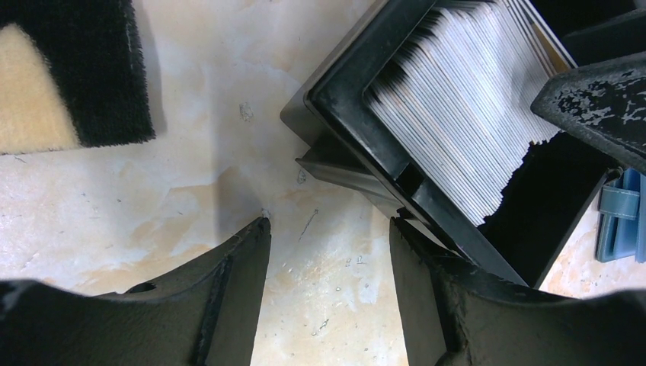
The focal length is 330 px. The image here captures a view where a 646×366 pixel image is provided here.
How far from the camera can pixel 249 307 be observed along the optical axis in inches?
4.33

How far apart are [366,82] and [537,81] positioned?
0.210 ft

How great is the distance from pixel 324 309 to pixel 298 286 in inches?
0.84

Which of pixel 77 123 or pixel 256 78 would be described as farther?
pixel 256 78

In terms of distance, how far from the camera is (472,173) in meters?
0.099

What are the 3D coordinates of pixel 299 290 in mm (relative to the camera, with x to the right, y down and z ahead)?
(-14, 54, 165)

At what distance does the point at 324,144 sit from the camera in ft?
0.424

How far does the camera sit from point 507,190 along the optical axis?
0.213 meters

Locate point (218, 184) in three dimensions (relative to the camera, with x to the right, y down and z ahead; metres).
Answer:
(-0.048, 0.001, 0.143)

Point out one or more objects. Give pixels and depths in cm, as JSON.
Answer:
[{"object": "credit cards", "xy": [458, 99], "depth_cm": 9.3}]

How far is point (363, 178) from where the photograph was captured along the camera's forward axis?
0.099 m

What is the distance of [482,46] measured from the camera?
94 mm

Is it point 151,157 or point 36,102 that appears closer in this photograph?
point 36,102

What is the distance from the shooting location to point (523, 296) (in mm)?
65

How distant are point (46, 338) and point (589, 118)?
4.68 inches

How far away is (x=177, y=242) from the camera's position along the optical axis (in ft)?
0.458

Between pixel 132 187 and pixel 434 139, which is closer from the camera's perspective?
pixel 434 139

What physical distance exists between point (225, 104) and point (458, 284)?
11.4cm
